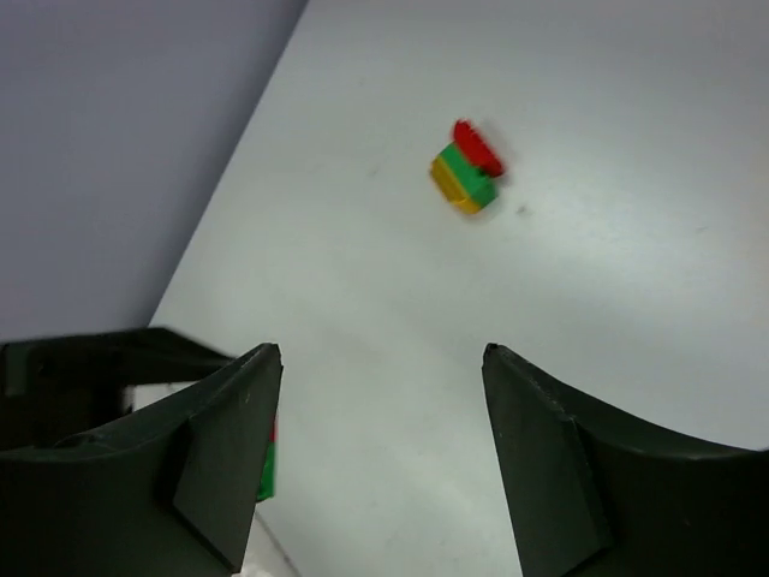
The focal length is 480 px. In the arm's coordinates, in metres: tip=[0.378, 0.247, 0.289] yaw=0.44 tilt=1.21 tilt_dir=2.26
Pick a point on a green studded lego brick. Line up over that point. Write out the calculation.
Green studded lego brick: pixel (478, 185)
Going straight down, the gripper lands at: (582, 393)
Gap right in the image ≈ -0.064 m
Gap up in the image ≈ 0.188 m
Image right, in the arm's axes = (cos(yaw), sin(yaw)) = (cos(0.44), sin(0.44)) = (0.905, 0.426)
Image up, in the arm's axes = (-sin(yaw), cos(yaw)) = (-0.426, 0.905)
Move = gap right × image right + gap up × image up = -0.064 × (0.905, 0.426) + 0.188 × (-0.426, 0.905) = (-0.138, 0.143) m
Target = tip + move = (0.378, 0.247) + (-0.138, 0.143) = (0.240, 0.390) m
Distance to move = √((-0.138)² + 0.143²) = 0.199 m
Lined up already (within 0.02 m)? 0.199 ≥ 0.02, so no
